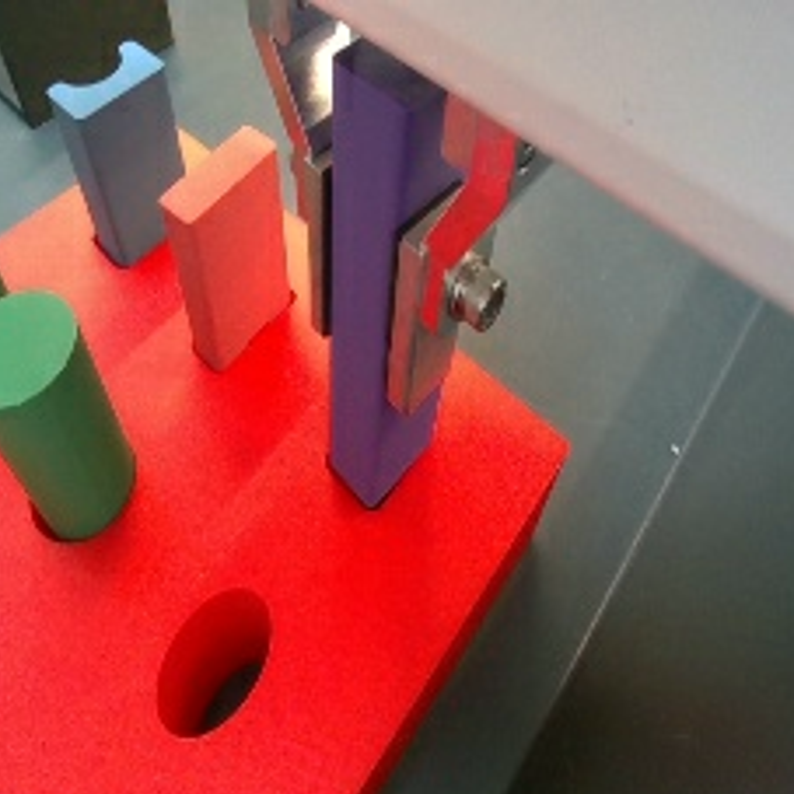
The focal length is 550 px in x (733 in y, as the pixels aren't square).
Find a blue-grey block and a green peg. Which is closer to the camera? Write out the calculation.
Blue-grey block: at (120, 141), depth ≈ 20.5 cm
Green peg: at (26, 369), depth ≈ 14.1 cm
Compare the depths: 14.1 < 20.5
Answer: green peg
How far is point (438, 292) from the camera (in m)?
0.12
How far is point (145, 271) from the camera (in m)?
0.23
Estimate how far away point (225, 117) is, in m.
0.37
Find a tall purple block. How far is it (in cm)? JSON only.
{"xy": [390, 120], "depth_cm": 10.4}
